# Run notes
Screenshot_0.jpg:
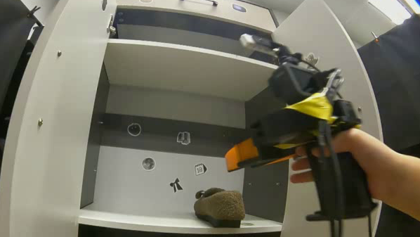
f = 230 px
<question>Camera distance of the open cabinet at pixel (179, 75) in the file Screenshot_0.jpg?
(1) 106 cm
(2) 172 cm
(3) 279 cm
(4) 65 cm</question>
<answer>(4)</answer>
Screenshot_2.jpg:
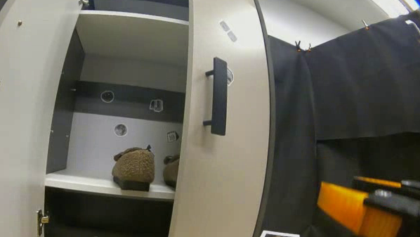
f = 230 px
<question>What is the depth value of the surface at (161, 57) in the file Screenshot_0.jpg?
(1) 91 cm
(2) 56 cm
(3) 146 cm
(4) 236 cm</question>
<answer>(2)</answer>
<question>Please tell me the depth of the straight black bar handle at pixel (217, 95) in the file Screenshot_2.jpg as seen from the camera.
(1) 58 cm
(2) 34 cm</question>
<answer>(2)</answer>
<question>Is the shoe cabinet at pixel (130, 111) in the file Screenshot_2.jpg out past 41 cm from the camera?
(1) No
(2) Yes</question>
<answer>(2)</answer>
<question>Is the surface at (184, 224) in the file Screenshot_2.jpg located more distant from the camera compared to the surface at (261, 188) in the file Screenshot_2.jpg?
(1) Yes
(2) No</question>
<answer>(2)</answer>
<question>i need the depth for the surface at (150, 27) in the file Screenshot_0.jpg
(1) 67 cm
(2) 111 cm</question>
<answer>(1)</answer>
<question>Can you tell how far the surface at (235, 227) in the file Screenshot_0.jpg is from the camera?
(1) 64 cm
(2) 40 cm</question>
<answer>(2)</answer>
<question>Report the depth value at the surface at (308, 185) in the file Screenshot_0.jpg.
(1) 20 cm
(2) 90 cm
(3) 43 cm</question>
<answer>(3)</answer>
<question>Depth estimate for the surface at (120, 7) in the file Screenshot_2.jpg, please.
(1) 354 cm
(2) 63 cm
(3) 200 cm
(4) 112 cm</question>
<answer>(2)</answer>
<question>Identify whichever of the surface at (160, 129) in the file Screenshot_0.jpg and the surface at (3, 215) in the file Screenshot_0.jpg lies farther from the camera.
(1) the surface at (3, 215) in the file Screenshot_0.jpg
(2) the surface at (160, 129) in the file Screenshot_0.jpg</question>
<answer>(2)</answer>
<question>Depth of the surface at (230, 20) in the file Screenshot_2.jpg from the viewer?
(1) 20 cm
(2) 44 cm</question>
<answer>(2)</answer>
